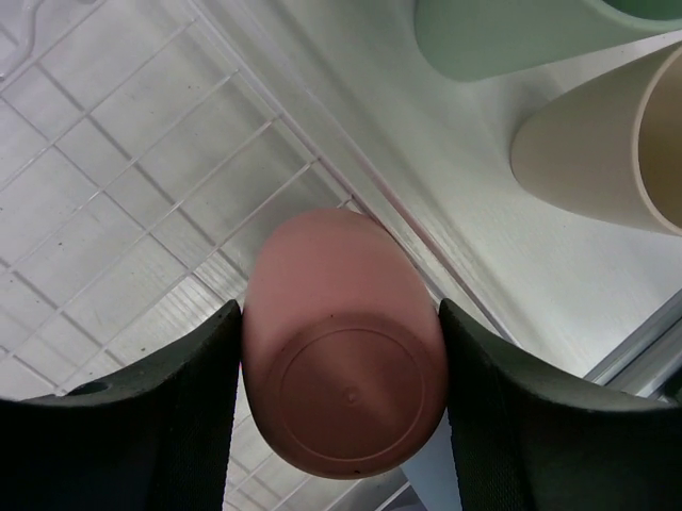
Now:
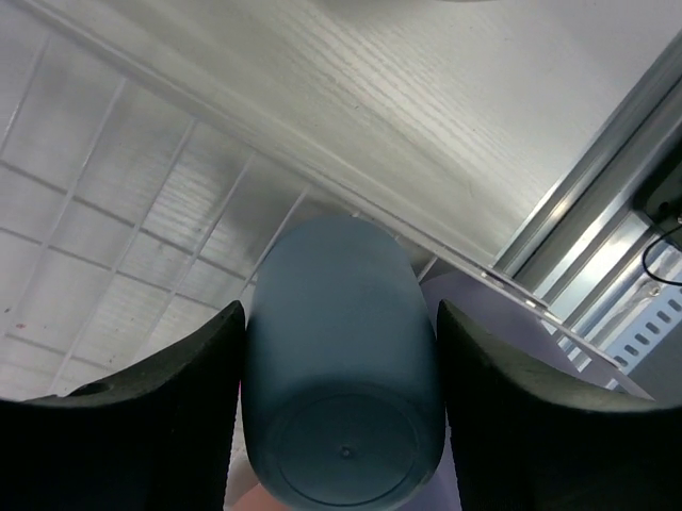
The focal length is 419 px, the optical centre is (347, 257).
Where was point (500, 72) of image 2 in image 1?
[579, 262]
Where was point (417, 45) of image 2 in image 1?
[526, 228]
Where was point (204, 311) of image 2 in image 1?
hidden
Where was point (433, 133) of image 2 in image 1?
[523, 294]
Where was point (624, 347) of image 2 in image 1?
out of view
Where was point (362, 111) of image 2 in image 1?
[476, 264]
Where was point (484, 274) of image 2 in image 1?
hidden
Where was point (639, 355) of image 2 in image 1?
out of view
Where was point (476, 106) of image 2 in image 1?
[558, 282]
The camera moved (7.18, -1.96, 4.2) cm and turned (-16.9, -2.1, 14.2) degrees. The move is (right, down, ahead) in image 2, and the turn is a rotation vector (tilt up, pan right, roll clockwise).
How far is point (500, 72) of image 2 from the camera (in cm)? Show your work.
Same point in image 1: (579, 262)
Lens distortion: small
With the camera's turn undone = (579, 262) rotated by (16.9, 2.1, -14.2) degrees = (593, 69)
Disparity in x = 593 − 500 = 93 px
Pixels from centre = 593 − 347 = 246 px
Depth = (focal length × move right − pixels from centre × move ahead) / disparity = (419 × 7.18 − 246 × 4.2) / 93 = (3008.42 − 1033.2) / 93 = 1975.22 / 93 = 21.2 cm
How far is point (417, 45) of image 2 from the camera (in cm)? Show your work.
Same point in image 1: (526, 228)
Lens distortion: small
With the camera's turn undone = (526, 228) rotated by (16.9, 2.1, -14.2) degrees = (530, 46)
Disparity in x = 530 − 417 = 113 px
Pixels from centre = 530 − 347 = 183 px
Depth = (focal length × move right − pixels from centre × move ahead) / disparity = (419 × 7.18 − 183 × 4.2) / 113 = (3008.42 − 768.6) / 113 = 2239.82 / 113 = 19.8 cm
